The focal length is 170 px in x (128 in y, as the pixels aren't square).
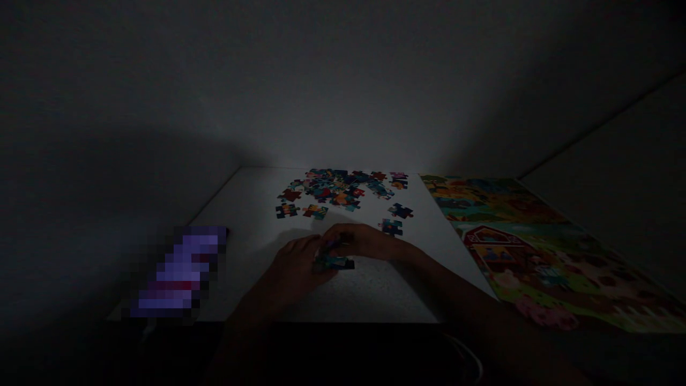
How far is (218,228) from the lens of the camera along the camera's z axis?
33.7 centimetres

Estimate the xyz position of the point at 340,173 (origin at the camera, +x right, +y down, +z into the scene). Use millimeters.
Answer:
(2, -85, 521)

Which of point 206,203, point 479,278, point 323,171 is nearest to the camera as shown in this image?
point 479,278

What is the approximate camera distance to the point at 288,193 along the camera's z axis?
440mm

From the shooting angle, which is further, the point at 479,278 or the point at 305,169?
the point at 305,169

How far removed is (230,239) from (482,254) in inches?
19.50

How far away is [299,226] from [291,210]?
2.39 inches

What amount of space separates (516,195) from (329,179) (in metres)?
0.56

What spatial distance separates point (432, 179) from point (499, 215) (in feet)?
0.66

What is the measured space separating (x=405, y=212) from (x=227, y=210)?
422 mm

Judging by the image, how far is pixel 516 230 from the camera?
0.39 metres

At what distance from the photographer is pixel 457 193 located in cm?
47.9

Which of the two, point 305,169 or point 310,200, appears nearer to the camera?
point 310,200

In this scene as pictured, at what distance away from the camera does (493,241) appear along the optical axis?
0.36 meters

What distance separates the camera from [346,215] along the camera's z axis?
1.272 feet

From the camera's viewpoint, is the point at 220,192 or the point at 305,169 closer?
the point at 220,192

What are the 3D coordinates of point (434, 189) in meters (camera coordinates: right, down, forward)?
(0.273, -0.015, 0.485)

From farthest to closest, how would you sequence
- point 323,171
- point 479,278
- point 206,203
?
point 323,171 > point 206,203 > point 479,278

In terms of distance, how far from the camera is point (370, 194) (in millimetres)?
448

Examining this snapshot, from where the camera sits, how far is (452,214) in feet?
1.35

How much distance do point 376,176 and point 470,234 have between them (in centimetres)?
29.9

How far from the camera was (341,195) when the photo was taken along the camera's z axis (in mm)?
440

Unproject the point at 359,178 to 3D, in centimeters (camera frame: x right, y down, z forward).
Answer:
(5.7, -6.1, 50.4)
